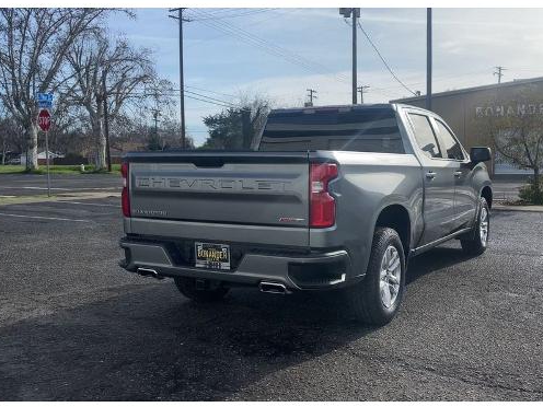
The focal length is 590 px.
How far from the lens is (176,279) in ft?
18.4

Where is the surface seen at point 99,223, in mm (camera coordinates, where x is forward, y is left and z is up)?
(12610, 3603, -425)

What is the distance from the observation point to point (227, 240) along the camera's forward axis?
4476mm

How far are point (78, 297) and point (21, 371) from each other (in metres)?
2.13

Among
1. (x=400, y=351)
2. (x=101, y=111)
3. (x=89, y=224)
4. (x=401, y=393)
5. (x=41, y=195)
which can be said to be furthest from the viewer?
(x=101, y=111)

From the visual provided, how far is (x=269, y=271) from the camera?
13.9 ft

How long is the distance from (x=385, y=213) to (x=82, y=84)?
51.5m

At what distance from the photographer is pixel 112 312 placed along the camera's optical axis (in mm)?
5582

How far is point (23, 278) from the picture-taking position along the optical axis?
719 cm

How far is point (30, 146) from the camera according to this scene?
1818 inches

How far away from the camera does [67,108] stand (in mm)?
49447

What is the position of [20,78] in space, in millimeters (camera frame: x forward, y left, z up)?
(45109, 18652, 9322)

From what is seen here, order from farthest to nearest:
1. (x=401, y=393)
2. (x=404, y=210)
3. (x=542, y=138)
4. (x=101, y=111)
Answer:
(x=101, y=111)
(x=542, y=138)
(x=404, y=210)
(x=401, y=393)

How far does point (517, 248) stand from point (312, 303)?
4.47 meters

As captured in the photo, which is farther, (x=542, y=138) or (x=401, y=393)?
(x=542, y=138)

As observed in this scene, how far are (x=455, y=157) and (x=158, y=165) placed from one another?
3.82 metres

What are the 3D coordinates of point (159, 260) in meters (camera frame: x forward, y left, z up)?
(4.79, 0.89, -0.46)

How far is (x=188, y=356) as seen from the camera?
4292 millimetres

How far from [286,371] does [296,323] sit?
3.62ft

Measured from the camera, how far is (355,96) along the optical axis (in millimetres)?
25713

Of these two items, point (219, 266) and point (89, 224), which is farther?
point (89, 224)

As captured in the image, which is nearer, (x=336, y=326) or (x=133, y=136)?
(x=336, y=326)

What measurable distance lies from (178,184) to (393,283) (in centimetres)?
204
